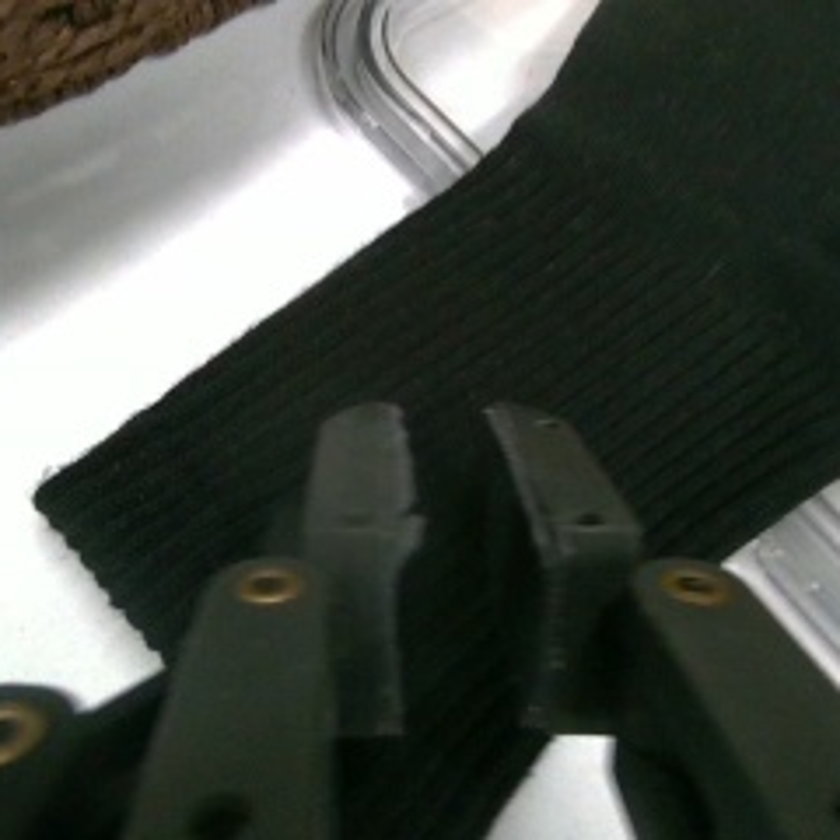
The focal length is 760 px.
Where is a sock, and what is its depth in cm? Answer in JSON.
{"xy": [705, 271], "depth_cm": 12.0}
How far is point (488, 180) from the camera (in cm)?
12.5
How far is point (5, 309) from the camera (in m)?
0.117
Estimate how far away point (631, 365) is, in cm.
10.9
